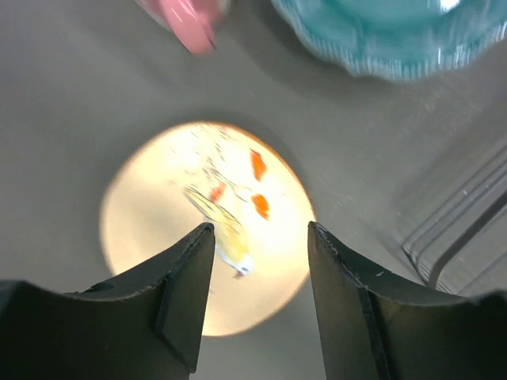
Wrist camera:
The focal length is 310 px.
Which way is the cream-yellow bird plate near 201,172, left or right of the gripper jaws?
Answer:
left
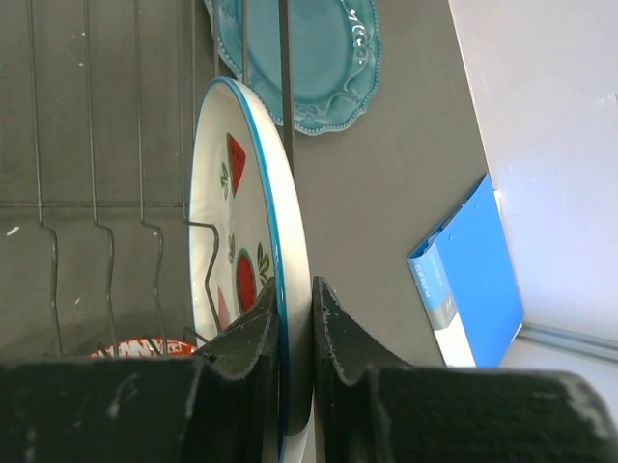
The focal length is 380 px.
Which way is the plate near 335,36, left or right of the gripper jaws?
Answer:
right
